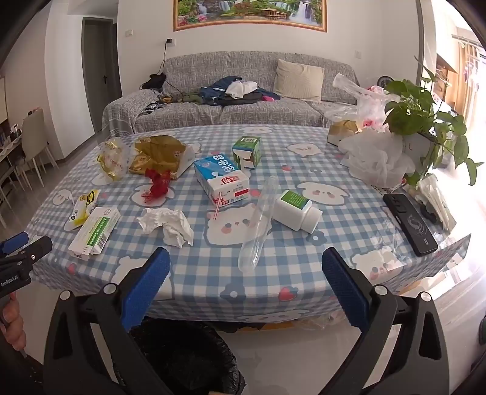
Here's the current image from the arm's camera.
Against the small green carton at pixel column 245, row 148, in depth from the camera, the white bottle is closer.
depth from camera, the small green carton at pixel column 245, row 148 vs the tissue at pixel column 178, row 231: farther
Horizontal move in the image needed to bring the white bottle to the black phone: right.
